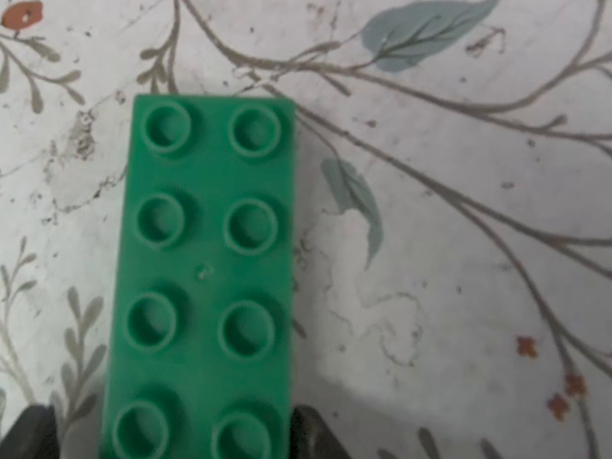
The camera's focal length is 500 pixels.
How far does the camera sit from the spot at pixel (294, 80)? It's 11.7 cm away.
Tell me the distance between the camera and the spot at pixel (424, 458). Approximately 11.3 cm.
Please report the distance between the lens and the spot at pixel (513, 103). Its depth is about 12.3 cm.
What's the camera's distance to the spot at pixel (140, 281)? The camera is 8.8 cm from the spot at pixel (140, 281).
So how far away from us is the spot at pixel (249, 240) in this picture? About 9.3 cm.
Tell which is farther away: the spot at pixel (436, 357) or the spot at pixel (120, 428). The spot at pixel (436, 357) lies farther out.
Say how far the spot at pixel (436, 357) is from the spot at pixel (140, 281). Around 6.2 cm, point to point.
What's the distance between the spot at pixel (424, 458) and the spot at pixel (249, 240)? 5.4 cm or so.
